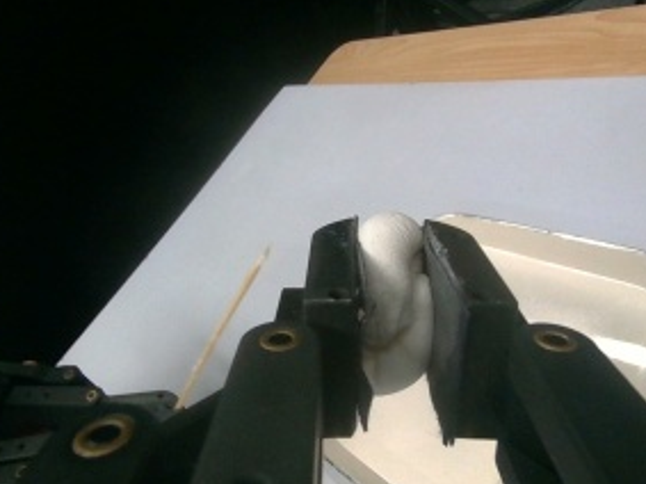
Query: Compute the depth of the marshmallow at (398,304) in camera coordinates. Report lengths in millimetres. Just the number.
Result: 92
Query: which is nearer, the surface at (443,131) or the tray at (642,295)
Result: tray at (642,295)
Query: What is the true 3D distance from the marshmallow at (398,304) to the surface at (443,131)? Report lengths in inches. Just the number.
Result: 11.7
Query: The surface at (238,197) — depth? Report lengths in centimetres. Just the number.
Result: 48.8
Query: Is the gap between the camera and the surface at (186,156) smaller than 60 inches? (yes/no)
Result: yes
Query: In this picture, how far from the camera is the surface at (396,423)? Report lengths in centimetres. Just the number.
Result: 25.1
